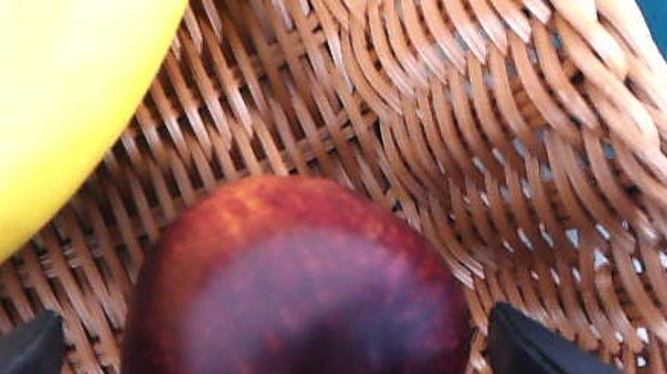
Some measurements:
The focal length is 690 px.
the yellow banana side-to-side offset relative to the gripper	left 0.04 m
sensor-to-yellow banana distance	0.11 m
the plum camera distance	0.10 m
